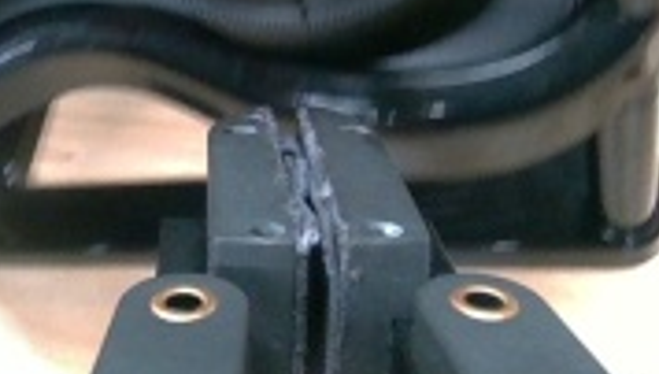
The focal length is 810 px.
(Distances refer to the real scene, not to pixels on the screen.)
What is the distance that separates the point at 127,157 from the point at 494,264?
0.145m

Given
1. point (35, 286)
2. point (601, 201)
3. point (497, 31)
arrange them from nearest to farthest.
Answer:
point (497, 31) → point (601, 201) → point (35, 286)

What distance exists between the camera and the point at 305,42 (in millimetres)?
158

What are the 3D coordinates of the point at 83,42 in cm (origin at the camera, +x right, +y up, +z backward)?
(-5.5, 3.2, -17.3)

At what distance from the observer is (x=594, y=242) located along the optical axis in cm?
23.1

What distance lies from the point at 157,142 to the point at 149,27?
143mm

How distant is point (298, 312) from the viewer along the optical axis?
82mm

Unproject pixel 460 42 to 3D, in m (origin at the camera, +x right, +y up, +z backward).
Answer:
(0.024, 0.027, -0.155)

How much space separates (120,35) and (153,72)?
0.037 feet

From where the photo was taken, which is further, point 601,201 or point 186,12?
point 601,201

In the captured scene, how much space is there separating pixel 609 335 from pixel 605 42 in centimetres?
11.0

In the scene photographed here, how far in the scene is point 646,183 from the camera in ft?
0.676

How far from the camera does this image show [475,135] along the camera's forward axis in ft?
0.498

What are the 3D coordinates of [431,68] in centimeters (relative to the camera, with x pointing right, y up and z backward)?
(1.8, 2.2, -15.3)

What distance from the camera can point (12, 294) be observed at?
29.2 centimetres

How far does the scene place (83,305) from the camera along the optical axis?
28.1 centimetres

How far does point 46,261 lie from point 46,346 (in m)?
0.034

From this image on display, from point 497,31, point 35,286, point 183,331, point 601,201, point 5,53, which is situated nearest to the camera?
point 183,331

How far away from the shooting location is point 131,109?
31.8 centimetres

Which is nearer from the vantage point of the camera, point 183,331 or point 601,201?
point 183,331

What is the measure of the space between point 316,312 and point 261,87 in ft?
0.270

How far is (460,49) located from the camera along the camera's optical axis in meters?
0.154

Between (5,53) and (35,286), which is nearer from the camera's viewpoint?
(5,53)
